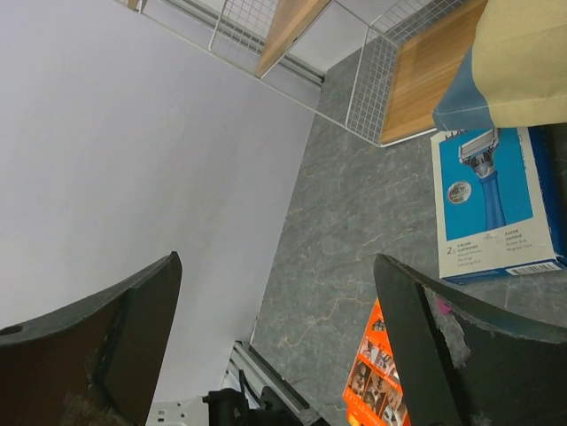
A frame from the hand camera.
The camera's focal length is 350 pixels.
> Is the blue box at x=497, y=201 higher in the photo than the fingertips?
yes
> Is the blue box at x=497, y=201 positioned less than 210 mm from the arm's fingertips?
no
